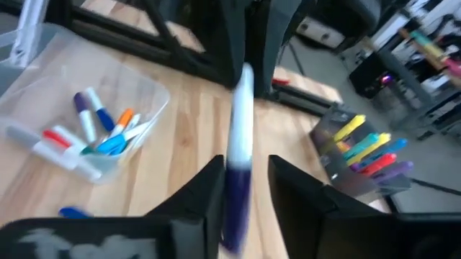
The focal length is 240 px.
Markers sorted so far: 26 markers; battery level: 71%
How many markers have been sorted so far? So far, 26 markers have been sorted.
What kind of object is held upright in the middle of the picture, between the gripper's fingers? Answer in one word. Marker
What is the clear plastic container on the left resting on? The wooden table
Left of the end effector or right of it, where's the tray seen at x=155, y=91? left
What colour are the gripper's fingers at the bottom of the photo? The gripper's fingers are black.
